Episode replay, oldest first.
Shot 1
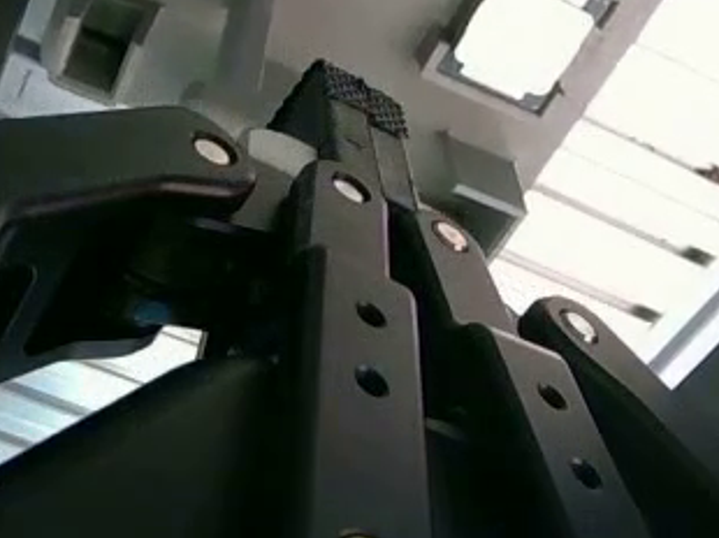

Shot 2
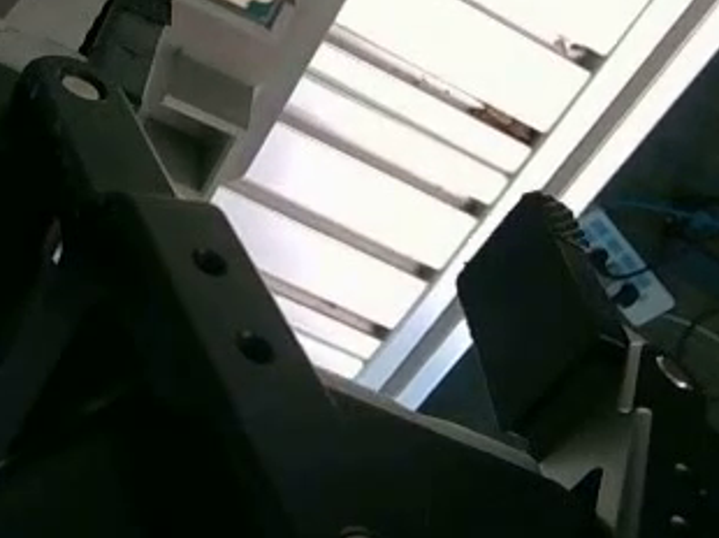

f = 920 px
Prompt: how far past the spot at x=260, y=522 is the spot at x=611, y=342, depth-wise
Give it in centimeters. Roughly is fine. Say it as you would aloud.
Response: six centimetres

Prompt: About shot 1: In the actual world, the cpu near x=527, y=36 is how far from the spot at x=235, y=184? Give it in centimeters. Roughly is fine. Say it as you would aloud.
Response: twenty-six centimetres

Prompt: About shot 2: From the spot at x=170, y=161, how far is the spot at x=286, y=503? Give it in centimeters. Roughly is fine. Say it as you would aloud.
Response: thirty centimetres

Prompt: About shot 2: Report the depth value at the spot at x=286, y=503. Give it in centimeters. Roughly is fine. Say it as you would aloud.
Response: seven centimetres

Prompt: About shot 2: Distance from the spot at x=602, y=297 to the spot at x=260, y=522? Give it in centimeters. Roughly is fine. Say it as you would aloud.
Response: nine centimetres

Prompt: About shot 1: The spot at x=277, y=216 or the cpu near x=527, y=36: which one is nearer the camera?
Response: the spot at x=277, y=216

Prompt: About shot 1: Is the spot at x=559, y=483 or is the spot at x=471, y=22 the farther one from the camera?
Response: the spot at x=471, y=22

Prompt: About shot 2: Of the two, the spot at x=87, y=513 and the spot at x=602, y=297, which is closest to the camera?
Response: the spot at x=87, y=513

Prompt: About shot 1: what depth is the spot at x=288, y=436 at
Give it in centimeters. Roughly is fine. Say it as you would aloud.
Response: eight centimetres

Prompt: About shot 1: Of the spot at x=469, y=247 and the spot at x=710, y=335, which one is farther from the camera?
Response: the spot at x=710, y=335

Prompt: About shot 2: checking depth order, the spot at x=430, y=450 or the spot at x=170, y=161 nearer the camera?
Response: the spot at x=430, y=450

